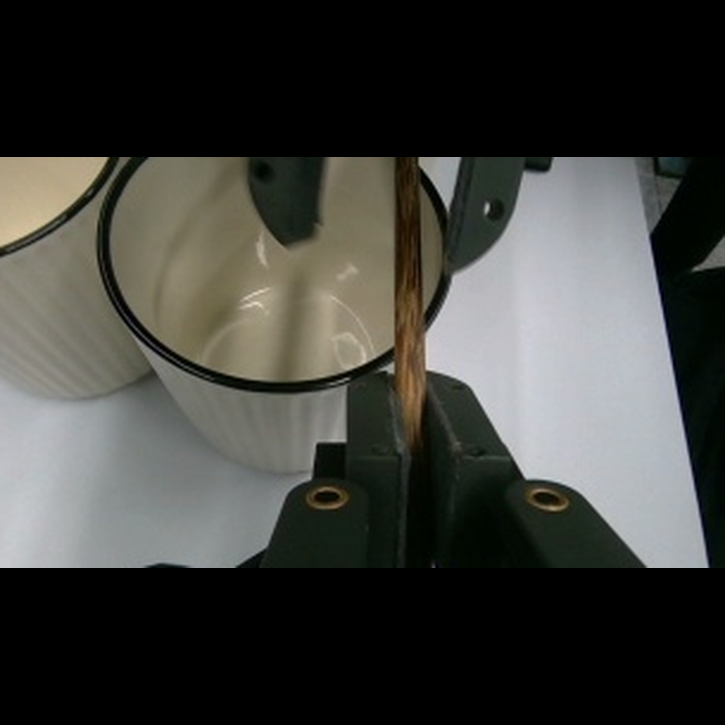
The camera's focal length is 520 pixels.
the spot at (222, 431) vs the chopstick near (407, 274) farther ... the spot at (222, 431)
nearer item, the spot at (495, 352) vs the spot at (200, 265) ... the spot at (200, 265)
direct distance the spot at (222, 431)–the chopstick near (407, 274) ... 0.082 m
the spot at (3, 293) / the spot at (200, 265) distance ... 0.065 m
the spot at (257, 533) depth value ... 0.190 m
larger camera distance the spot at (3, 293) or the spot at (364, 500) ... the spot at (3, 293)
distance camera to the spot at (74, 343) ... 0.162 m
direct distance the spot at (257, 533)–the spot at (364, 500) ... 0.135 m
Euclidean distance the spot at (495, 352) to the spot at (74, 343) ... 0.167 m
